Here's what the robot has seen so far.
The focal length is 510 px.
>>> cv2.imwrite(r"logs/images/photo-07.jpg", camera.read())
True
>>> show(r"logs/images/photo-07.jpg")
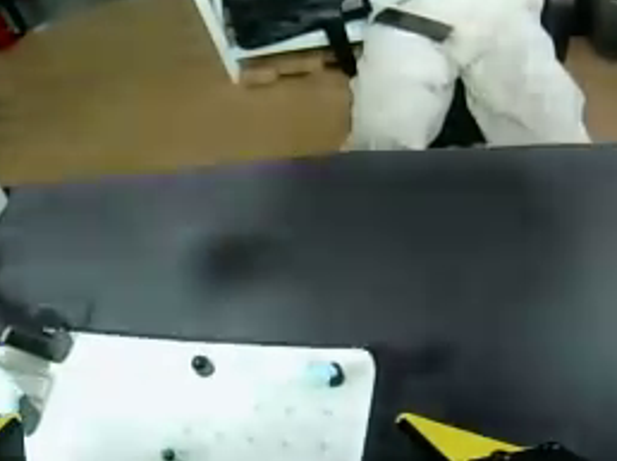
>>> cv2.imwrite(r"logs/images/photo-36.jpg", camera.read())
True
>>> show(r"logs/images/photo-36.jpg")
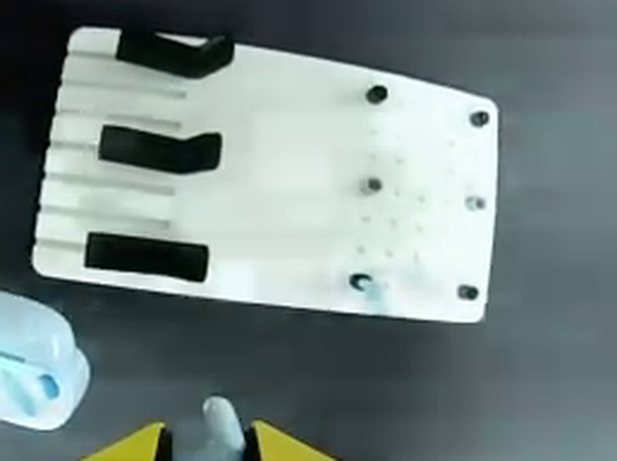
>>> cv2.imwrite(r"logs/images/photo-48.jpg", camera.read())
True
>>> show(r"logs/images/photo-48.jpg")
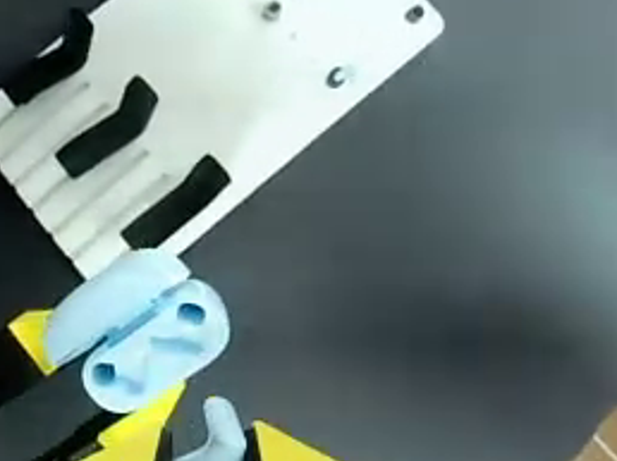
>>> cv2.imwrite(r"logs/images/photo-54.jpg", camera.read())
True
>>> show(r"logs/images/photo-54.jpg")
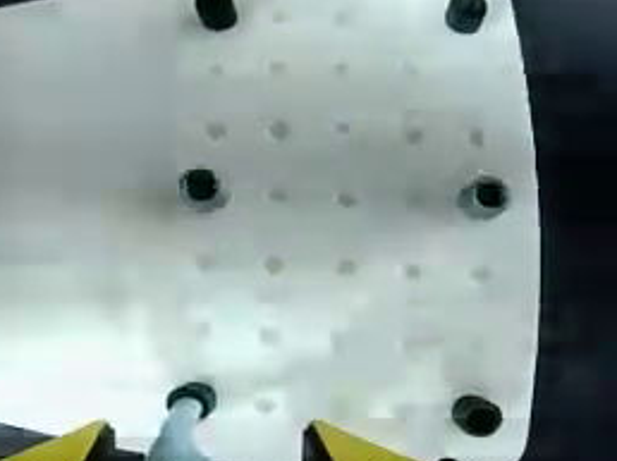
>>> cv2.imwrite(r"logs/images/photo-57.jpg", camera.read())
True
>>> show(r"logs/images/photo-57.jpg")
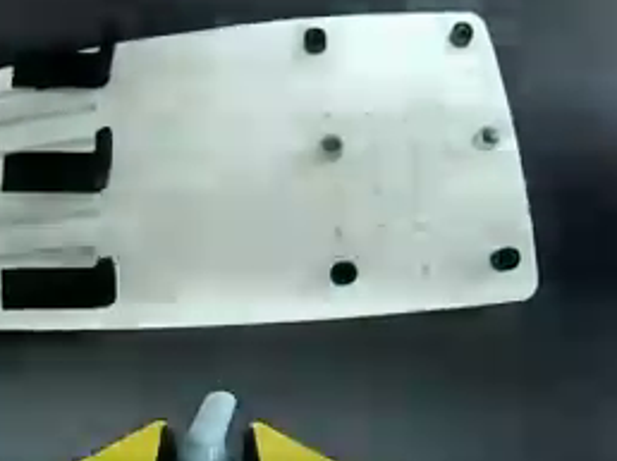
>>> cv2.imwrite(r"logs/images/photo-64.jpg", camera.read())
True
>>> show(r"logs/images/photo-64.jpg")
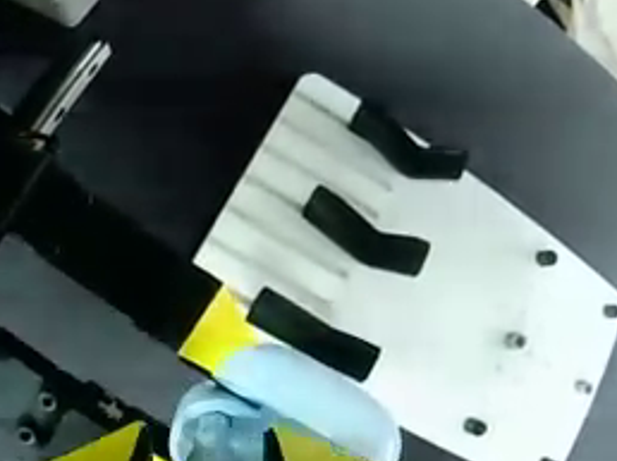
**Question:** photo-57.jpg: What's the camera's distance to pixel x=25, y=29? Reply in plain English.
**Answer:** Seen from the camera, pixel x=25, y=29 lies at a depth of 27.1 centimetres.

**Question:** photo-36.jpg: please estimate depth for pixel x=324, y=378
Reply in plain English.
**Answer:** Pixel x=324, y=378 appears at a camera distance of 31.5 centimetres.

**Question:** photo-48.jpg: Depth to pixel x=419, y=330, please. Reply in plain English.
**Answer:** The depth of pixel x=419, y=330 is 33.1 centimetres.

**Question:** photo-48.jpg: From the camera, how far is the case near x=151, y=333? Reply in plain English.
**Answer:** The case near x=151, y=333 lies at roughly 14.3 centimetres from the camera.

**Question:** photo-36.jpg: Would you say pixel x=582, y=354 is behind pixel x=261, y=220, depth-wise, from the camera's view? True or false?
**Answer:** true

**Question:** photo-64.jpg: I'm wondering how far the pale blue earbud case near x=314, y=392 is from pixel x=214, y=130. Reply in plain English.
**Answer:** In the real scene, pixel x=214, y=130 and the pale blue earbud case near x=314, y=392 are separated by 20.9 centimetres, point to point.

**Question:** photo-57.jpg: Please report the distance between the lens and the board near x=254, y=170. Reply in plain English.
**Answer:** The distance between the lens and the board near x=254, y=170 is 24.5 centimetres.

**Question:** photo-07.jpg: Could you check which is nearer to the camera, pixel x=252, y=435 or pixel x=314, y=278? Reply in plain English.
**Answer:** Checking pixel x=252, y=435 against pixel x=314, y=278, the one with less depth is pixel x=252, y=435.

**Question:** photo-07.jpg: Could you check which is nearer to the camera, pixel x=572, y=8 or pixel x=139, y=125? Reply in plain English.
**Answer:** From the camera's viewpoint, the closer of pixel x=572, y=8 and pixel x=139, y=125 is pixel x=572, y=8.

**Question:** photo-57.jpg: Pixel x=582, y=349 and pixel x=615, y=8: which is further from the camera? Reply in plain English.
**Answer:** Comparing pixel x=582, y=349 with pixel x=615, y=8, the object at greater depth is pixel x=615, y=8.

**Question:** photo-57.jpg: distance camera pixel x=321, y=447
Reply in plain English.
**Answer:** Pixel x=321, y=447 appears at a camera distance of 22.8 centimetres.

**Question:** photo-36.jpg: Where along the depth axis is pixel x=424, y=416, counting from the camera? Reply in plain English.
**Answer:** Looking through the camera, pixel x=424, y=416 is about 33.3 centimetres away.

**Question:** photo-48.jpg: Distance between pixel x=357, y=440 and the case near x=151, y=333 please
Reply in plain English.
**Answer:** distance from pixel x=357, y=440 to the case near x=151, y=333 is roughly 22.5 centimetres

